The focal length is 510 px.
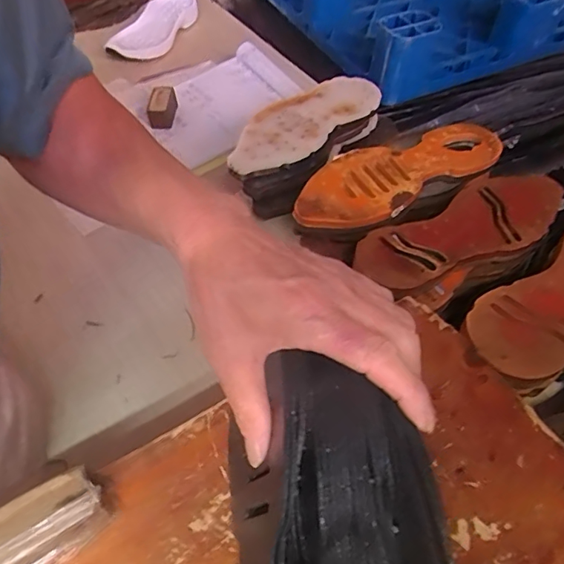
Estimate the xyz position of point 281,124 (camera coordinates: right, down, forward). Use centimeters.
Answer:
(0.0, -21.5, 68.6)

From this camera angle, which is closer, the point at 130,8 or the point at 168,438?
the point at 168,438

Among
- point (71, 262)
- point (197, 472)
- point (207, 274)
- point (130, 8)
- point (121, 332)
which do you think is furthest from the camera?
point (130, 8)

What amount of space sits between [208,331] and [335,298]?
2.88 inches

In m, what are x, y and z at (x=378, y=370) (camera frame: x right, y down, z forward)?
(0.047, 0.043, 0.243)

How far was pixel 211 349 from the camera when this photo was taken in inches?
11.07

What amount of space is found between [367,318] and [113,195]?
0.187 meters

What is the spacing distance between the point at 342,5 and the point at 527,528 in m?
1.243

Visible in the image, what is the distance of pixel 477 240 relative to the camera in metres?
0.529

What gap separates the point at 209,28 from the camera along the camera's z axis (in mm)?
1060

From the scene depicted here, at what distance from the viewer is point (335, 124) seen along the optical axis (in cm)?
69.9

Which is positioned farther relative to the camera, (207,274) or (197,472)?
(197,472)

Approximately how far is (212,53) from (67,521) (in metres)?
0.956

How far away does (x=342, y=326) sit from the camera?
252 millimetres

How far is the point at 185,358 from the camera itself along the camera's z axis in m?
0.595

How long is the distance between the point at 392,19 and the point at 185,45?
16.78 inches

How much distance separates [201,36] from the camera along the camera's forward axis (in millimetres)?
1049

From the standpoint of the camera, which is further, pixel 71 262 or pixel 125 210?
pixel 71 262

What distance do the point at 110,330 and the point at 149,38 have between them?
27.14 inches

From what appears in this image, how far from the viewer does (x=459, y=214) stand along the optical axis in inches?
22.34

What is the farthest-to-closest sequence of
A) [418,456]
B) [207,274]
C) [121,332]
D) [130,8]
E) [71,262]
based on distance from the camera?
[130,8]
[71,262]
[121,332]
[207,274]
[418,456]

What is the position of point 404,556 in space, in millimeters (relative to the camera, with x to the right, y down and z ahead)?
(58, 129, 238)

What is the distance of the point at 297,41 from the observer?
3.958 feet
